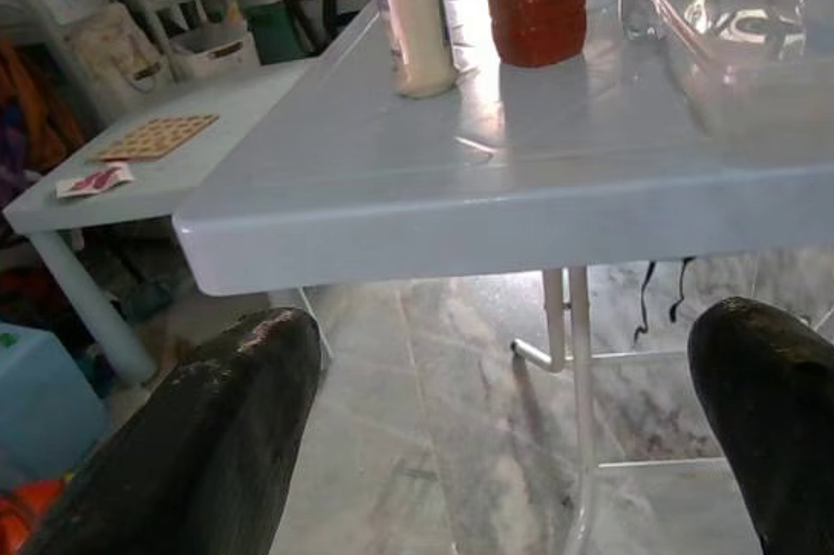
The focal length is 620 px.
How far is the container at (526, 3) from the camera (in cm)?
41.8
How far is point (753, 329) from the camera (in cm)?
8.8
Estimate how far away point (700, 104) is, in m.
0.321
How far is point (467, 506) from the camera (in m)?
1.031
